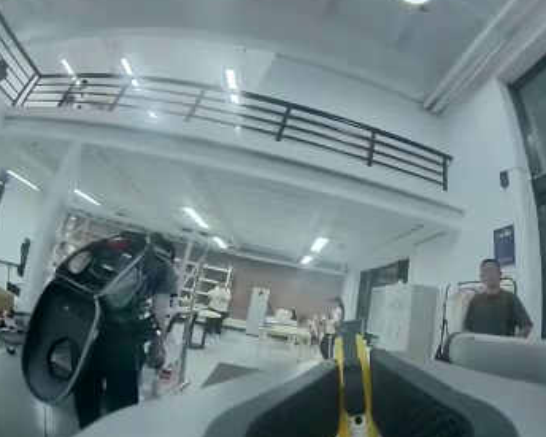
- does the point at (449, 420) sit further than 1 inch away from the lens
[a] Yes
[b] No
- [a] Yes
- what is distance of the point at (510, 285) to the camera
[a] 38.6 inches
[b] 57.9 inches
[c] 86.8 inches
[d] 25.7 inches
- [b] 57.9 inches
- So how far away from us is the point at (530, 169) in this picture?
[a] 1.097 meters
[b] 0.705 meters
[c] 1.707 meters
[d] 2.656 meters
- [c] 1.707 meters
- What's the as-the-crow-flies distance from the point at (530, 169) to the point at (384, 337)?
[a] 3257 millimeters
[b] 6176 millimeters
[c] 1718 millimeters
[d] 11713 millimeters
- [a] 3257 millimeters
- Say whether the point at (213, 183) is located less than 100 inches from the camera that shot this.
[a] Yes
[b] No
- [b] No
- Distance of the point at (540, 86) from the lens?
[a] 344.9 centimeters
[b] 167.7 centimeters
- [b] 167.7 centimeters
